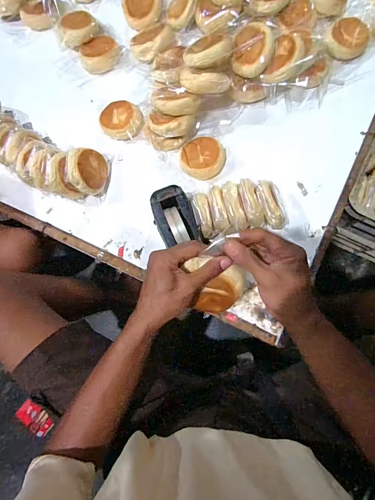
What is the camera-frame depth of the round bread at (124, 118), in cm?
68.2
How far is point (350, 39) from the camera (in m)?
0.653
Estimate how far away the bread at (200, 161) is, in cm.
65.6
